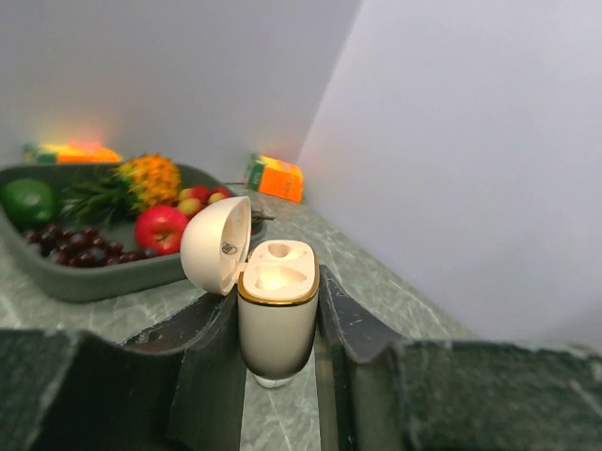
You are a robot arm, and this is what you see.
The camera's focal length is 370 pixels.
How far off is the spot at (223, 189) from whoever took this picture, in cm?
66.4 cm.
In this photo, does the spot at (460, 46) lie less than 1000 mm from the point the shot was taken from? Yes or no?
Yes.
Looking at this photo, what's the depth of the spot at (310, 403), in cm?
42.7 cm.
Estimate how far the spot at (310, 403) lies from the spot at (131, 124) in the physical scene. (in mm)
559 mm.
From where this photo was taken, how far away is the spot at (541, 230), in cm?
64.2 cm.
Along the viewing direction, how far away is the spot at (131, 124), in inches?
26.1 in.
